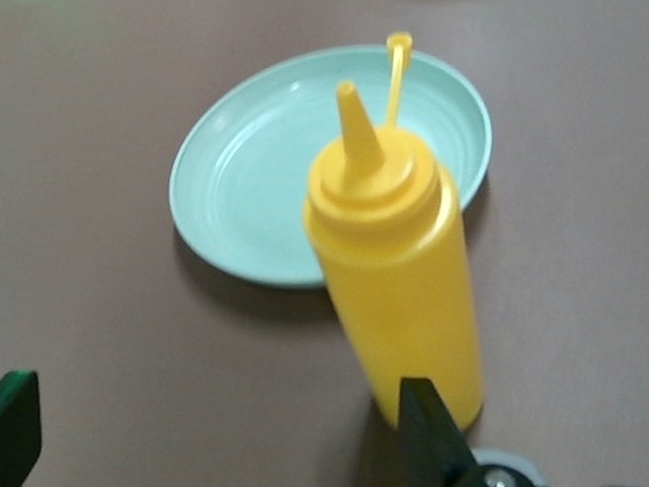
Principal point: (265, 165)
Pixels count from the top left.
Query: Give me the position of the yellow squeeze bottle, taking the gripper's closed fingertip point as the reference, in centimeters along the camera axes (x right, y down, z forward).
Result: [4.2, -4.6, 0.1]
